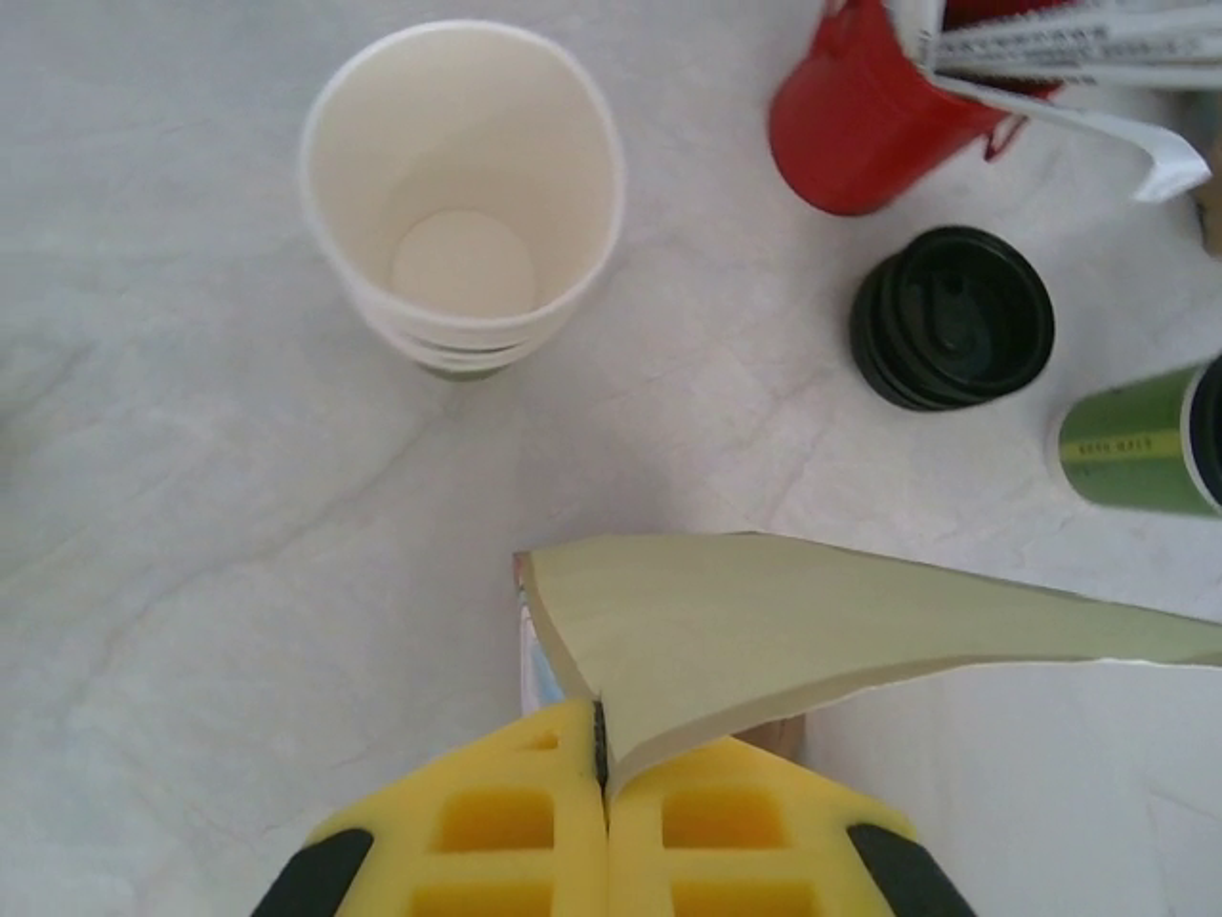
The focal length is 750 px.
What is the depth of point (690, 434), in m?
0.393
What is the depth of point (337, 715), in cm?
35.1
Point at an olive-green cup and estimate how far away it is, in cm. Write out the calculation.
Pixel: (1138, 444)
Opposite edges: (1138, 381), (1138, 509)
Apparent size = 509 - 381 = 128 px
Physical size ≈ 6.5 cm
Depth = focal length × physical size / apparent size = 750 × 6.5 / 128 = 38.1 cm
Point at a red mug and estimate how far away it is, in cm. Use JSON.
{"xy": [860, 125], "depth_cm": 34.5}
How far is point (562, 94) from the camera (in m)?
0.217
